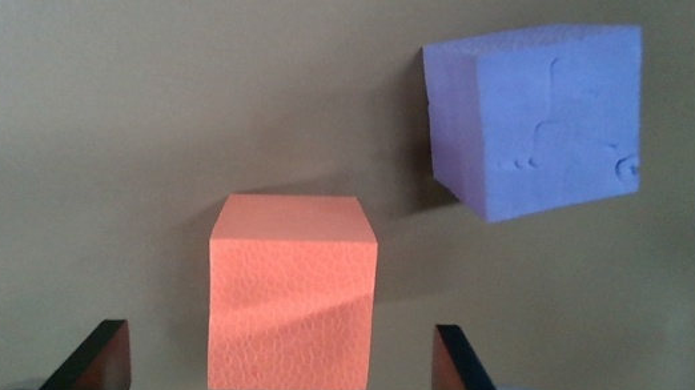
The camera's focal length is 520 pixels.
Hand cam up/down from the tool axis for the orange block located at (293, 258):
Up.
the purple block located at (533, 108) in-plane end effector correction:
Right 8.5 cm, then up 7.7 cm.
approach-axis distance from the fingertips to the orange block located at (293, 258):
1.2 cm.
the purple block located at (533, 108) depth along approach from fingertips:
1.8 cm.
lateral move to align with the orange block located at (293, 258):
Right 0.3 cm.
